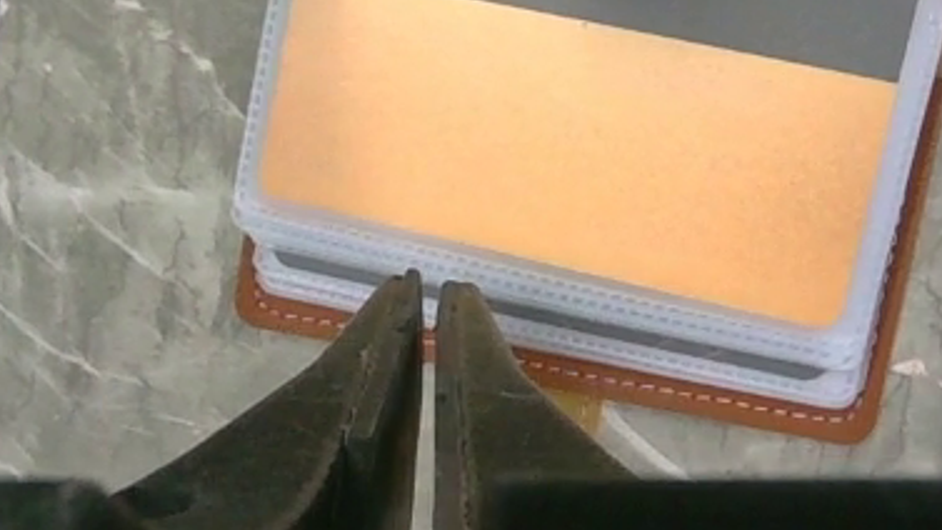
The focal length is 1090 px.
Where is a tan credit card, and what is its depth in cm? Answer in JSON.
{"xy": [590, 61], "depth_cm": 15.2}
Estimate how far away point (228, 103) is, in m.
0.18
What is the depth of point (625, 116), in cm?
15.2
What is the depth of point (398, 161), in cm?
15.8
